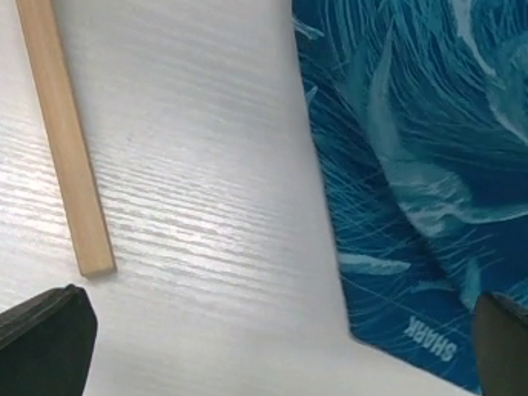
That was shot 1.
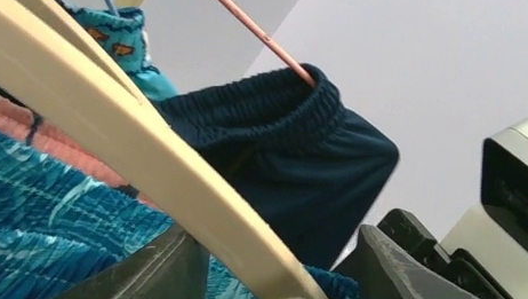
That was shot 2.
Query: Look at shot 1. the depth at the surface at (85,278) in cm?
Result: 25.9 cm
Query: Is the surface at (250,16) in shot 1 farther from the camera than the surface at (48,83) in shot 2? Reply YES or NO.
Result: YES
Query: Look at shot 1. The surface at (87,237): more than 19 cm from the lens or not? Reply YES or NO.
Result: YES
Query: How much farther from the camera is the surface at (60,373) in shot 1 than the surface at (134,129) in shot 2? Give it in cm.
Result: 3.7 cm
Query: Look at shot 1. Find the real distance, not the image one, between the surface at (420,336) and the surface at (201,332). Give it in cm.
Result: 9.2 cm
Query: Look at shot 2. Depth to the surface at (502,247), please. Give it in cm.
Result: 18.9 cm
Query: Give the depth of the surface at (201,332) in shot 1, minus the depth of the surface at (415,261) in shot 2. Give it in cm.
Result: 16.5 cm
